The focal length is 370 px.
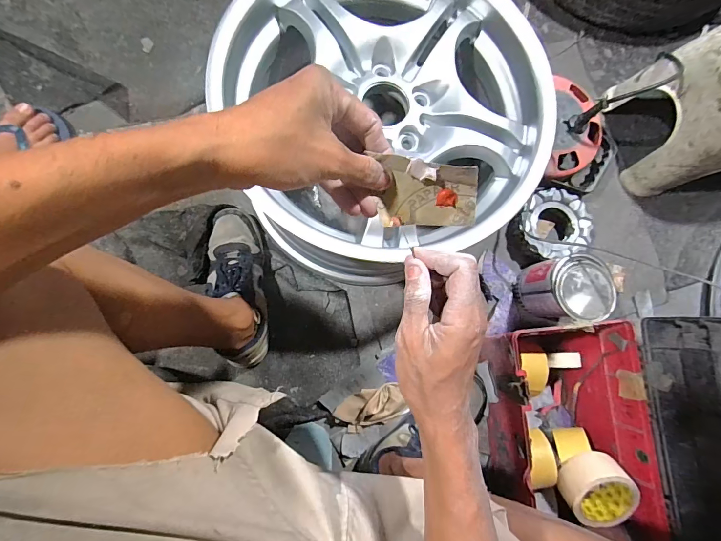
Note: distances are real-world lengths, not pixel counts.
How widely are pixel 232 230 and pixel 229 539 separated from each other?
44.9 cm

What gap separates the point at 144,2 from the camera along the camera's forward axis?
2.353 feet

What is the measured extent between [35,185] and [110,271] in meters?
0.181

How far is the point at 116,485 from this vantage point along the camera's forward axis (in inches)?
10.35

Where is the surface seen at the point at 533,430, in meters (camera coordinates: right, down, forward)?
(0.285, 0.264, 0.606)

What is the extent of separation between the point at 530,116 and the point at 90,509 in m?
0.637

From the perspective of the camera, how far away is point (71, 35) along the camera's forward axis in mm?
700

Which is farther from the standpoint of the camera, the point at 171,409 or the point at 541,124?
the point at 541,124

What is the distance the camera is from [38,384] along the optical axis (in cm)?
24.0

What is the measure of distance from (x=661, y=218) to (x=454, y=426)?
0.764 m

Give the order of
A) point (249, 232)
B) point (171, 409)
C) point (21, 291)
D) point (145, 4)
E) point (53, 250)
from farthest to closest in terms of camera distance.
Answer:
point (145, 4) > point (249, 232) > point (171, 409) > point (21, 291) > point (53, 250)

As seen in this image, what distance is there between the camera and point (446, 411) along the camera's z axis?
0.920 ft

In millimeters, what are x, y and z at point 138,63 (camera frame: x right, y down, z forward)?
(-429, -402, 713)

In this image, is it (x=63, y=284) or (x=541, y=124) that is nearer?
(x=63, y=284)

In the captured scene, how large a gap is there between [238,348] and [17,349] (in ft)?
1.081

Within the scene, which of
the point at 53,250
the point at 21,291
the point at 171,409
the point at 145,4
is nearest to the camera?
the point at 53,250

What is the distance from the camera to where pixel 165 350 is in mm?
635

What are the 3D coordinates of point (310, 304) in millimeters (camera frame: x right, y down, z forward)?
(-90, 62, 659)

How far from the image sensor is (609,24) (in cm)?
73.8

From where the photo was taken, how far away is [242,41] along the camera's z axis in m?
0.493

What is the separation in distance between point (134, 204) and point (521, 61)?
55.1 cm

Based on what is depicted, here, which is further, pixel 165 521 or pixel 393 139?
pixel 393 139

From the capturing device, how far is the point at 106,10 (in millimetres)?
708
